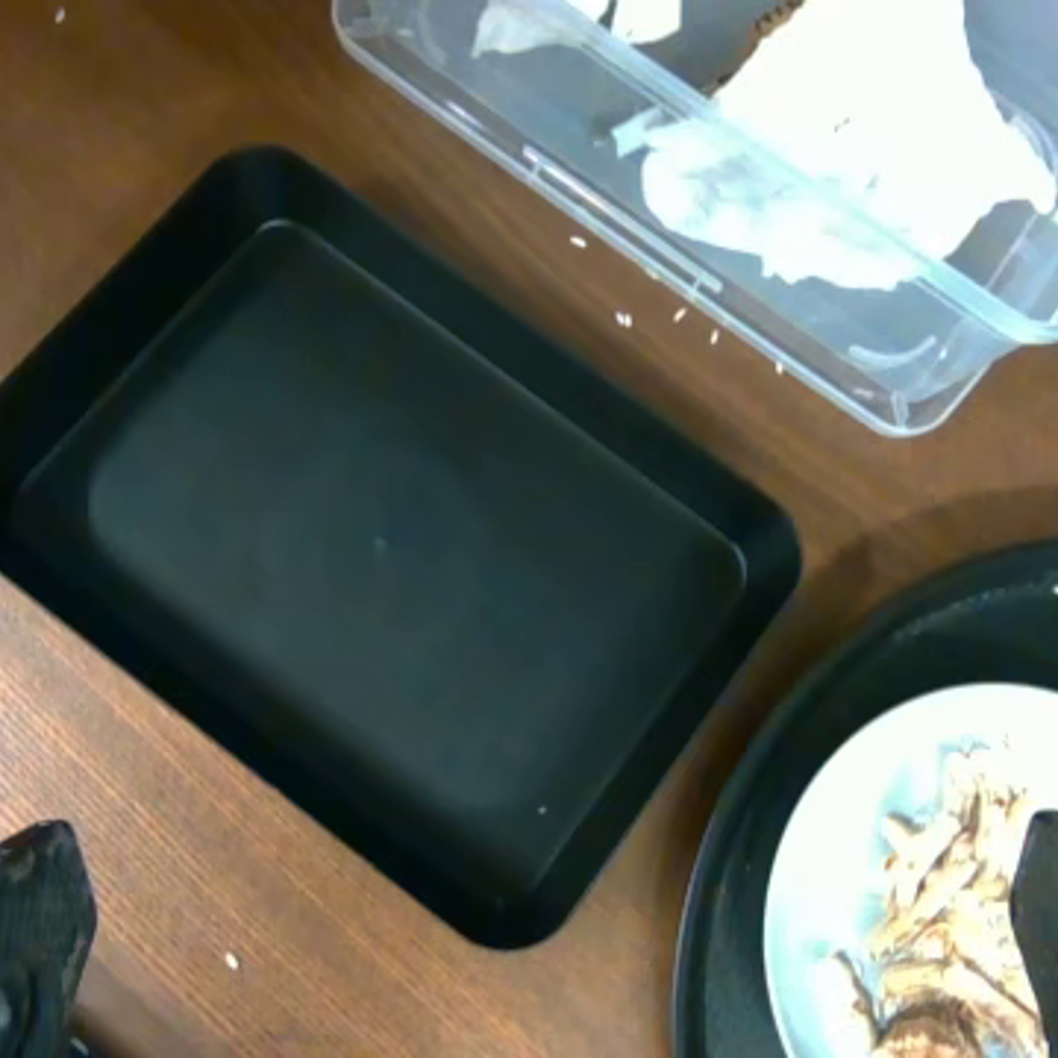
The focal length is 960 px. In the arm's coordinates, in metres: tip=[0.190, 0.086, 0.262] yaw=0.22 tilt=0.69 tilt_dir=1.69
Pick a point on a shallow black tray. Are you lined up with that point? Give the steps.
Shallow black tray: at (360, 518)
Going straight down, the gripper lands at: (493, 781)
Gap right in the image: about -0.056 m
Gap up in the image: about 0.100 m
Image right, in the arm's axes = (cos(yaw), sin(yaw)) = (cos(0.22), sin(0.22)) = (0.976, 0.218)
Image up, in the arm's axes = (-sin(yaw), cos(yaw)) = (-0.218, 0.976)
Move = gap right * image right + gap up * image up = -0.056 * (0.976, 0.218) + 0.100 * (-0.218, 0.976) = (-0.076, 0.085) m
Goal = tip + move = (0.190, 0.086) + (-0.076, 0.085) = (0.114, 0.171) m
Distance to move = sqrt((-0.076)^2 + 0.085^2) = 0.114 m
Lined up (within 0.02 m)? 0.114 >= 0.02, so no
